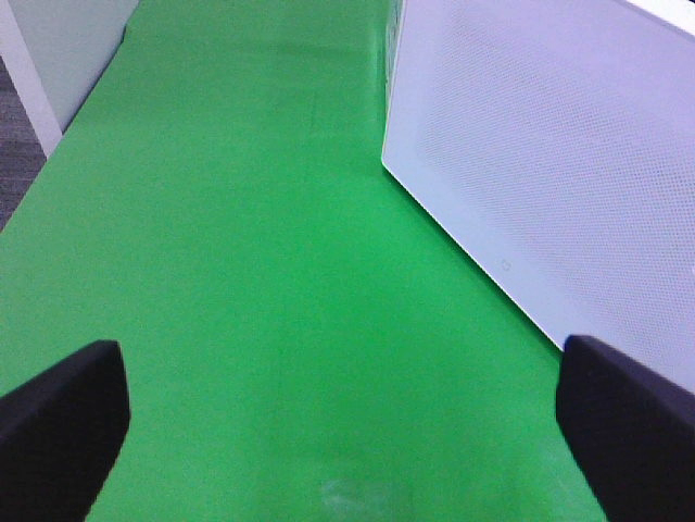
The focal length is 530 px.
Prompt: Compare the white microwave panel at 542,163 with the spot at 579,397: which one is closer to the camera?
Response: The spot at 579,397.

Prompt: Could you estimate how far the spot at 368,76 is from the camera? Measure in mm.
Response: Around 672mm.

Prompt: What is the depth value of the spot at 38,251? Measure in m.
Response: Around 0.471m.

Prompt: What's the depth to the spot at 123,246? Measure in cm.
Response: Around 47.8cm.

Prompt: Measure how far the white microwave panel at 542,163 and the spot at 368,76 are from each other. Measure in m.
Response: Around 0.363m.

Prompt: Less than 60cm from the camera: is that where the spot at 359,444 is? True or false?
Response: True.

